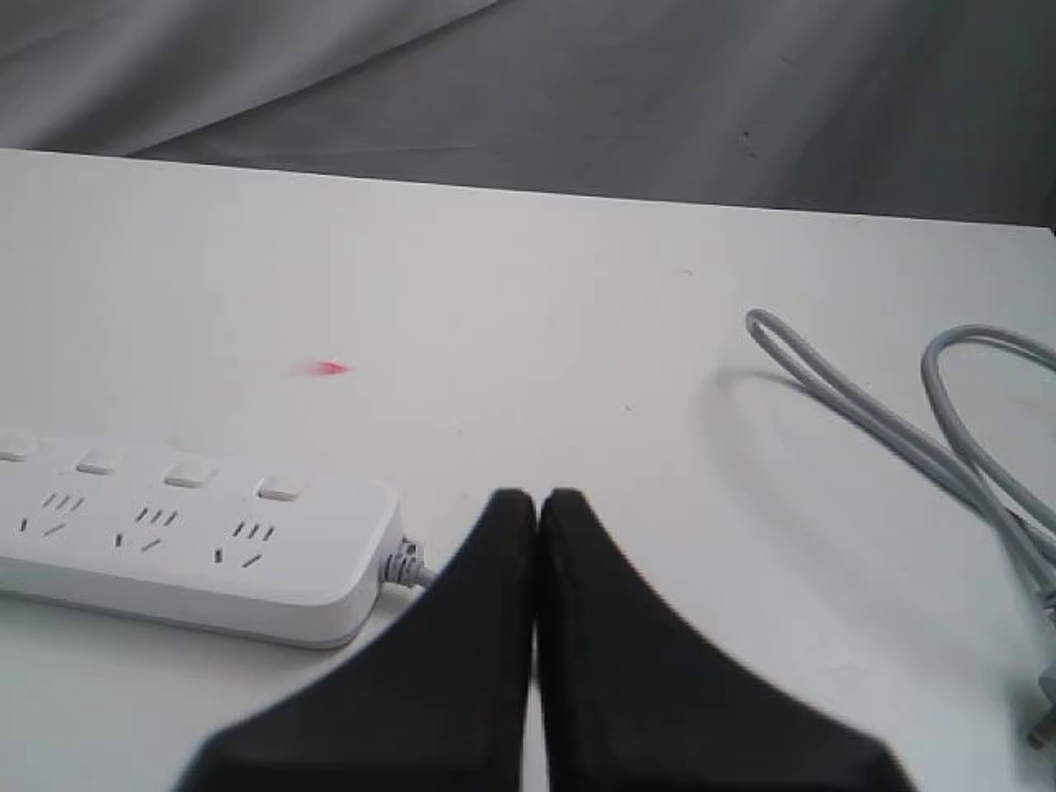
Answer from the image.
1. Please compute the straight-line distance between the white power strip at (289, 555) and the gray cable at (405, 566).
Around 4.5 centimetres.
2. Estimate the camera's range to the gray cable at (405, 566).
32.8 centimetres.
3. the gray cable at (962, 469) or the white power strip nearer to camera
I'd say the white power strip.
